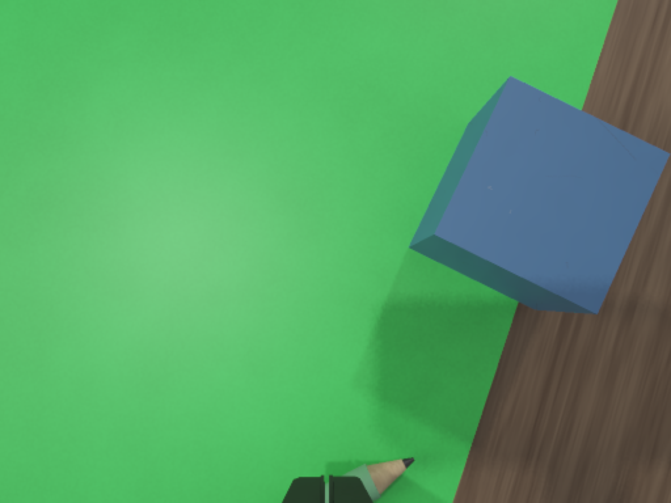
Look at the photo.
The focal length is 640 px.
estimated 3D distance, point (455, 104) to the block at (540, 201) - 44 mm
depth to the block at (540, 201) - 117 mm
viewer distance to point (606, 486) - 146 mm
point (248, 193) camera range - 148 mm
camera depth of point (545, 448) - 147 mm
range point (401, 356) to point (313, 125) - 58 mm
